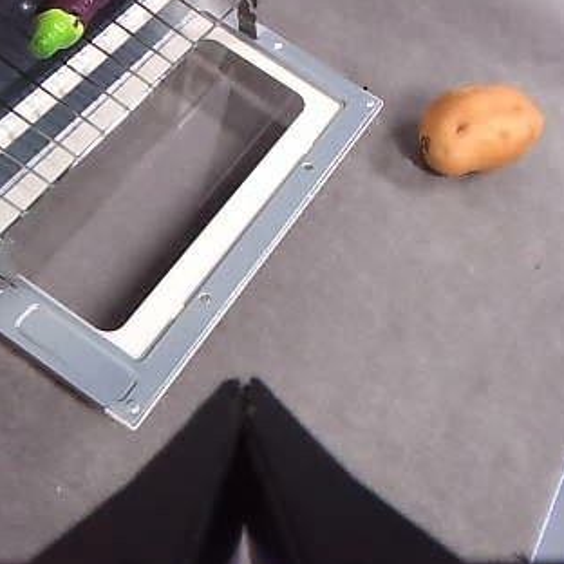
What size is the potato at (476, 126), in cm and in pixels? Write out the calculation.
True size ≈ 9.0 cm
Edge pixels: (420, 136), (543, 116)
Size in pixels = √((543 − 420)² + (136 − 116)²) = 125 px
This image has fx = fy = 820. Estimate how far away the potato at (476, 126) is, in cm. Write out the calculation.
Depth = focal length × true size ÷ size in pixels = 820 × 9.0 ÷ 125 = 59.0 cm
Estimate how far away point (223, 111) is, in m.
0.591
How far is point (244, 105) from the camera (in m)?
0.598
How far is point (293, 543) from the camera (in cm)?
8.2
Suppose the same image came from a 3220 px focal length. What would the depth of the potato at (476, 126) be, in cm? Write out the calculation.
Depth = focal length × true size ÷ size in pixels = 3220 × 9.0 ÷ 125 = 231.8 cm
